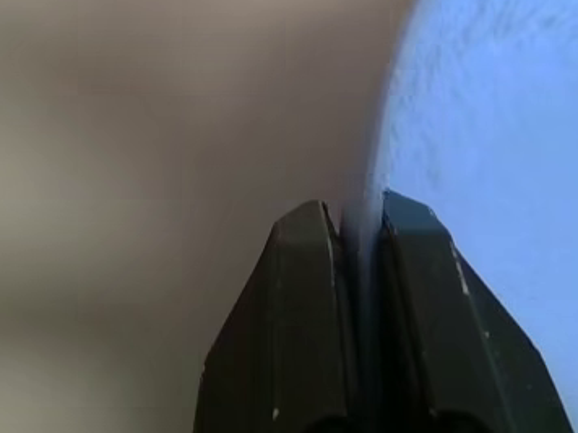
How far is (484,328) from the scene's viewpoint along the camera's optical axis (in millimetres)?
69

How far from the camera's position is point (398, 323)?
0.069 metres

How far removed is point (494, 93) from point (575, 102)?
0.100ft

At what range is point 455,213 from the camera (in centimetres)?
12.5

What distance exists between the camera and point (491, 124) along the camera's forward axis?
13.7 centimetres

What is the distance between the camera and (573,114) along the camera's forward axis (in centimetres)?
15.5

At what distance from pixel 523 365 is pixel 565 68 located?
0.110m

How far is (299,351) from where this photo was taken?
0.066 meters

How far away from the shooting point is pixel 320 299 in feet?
0.236

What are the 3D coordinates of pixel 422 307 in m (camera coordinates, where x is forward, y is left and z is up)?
(0.069, -0.014, -0.010)

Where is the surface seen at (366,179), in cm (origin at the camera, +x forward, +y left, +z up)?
(9.5, -1.1, 0.6)

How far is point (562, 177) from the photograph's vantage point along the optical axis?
0.149m

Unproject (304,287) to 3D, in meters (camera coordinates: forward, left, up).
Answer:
(0.073, -0.002, -0.008)

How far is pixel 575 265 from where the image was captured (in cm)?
14.6
